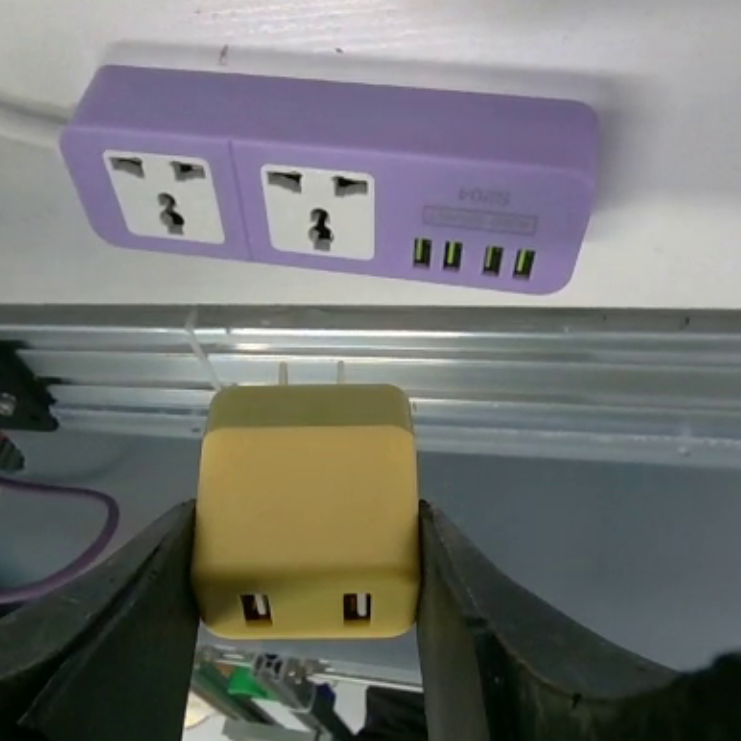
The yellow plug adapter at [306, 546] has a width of 4.0 centimeters.
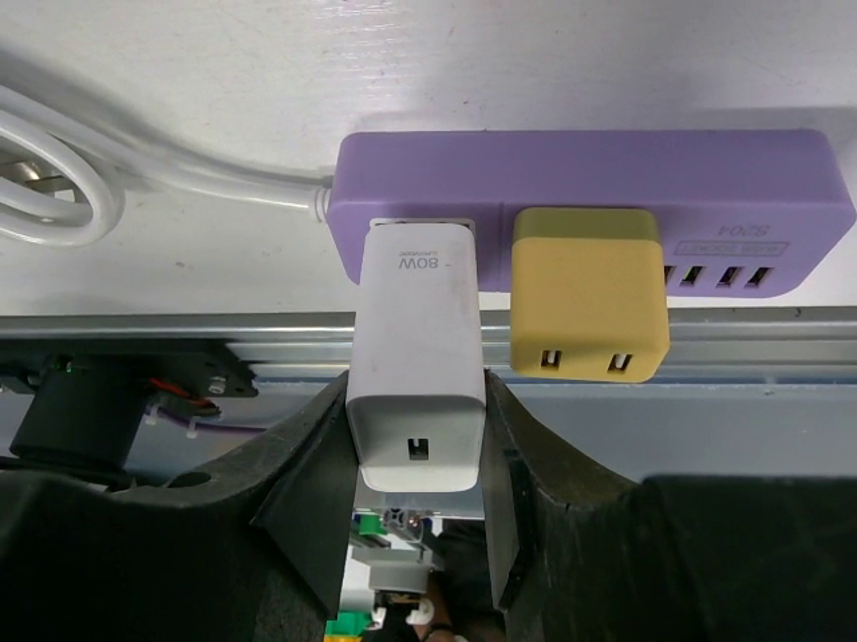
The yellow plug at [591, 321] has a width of 3.9 centimeters.
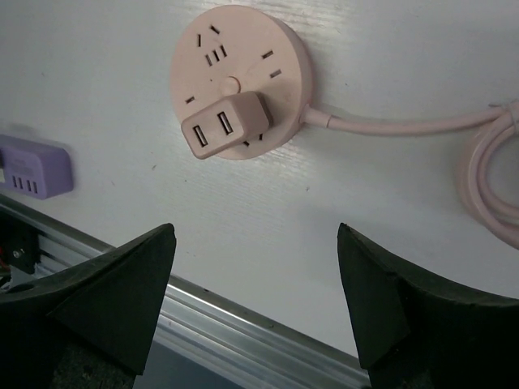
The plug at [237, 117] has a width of 2.5 centimeters.
